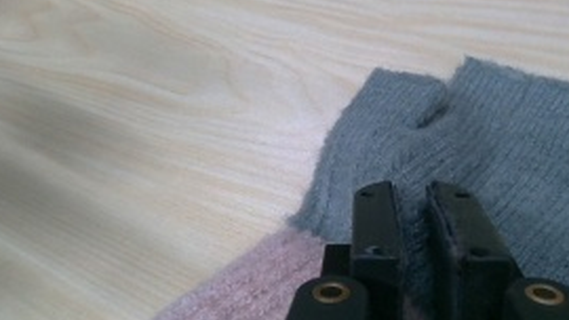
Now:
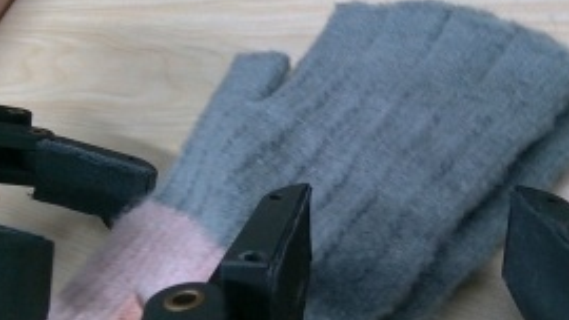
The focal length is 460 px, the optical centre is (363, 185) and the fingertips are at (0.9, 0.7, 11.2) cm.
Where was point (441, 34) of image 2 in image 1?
out of view
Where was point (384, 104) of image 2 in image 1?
[542, 184]
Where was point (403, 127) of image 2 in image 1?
[568, 212]
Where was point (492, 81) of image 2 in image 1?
out of view
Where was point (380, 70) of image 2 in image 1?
[531, 146]
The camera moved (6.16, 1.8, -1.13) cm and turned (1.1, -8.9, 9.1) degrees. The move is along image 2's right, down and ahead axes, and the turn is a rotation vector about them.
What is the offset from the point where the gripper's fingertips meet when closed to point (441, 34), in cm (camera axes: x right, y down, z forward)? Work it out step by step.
Same point in image 1: out of view, so can't triangulate
Estimated depth ≈ 15.0 cm
Right of the camera = (x - centre x) · depth / focal length = (441 - 363) · 15.0 / 460 = 2.5 cm
Down from the camera = (y - centre y) · depth / focal length = (34 - 185) · 15.0 / 460 = -4.9 cm
From the fingertips = (right, down, depth) - fingertips = (2.5, -4.9, 15.0) - (0.9, 0.7, 11.2) = (1.6, -5.6, 3.8) cm
Would closing now pinch that exact spot? no
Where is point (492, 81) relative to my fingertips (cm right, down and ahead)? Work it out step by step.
Same point in image 1: out of view, so can't triangulate
Estimated depth ≈ 13.6 cm
Right of the camera = (x - centre x) · depth / focal length = (492 - 363) · 13.6 / 460 = 3.8 cm
Down from the camera = (y - centre y) · depth / focal length = (81 - 185) · 13.6 / 460 = -3.1 cm
From the fingertips = (right, down, depth) - fingertips = (3.8, -3.1, 13.6) - (0.9, 0.7, 11.2) = (2.9, -3.8, 2.4) cm
Would closing now pinch that exact spot? no
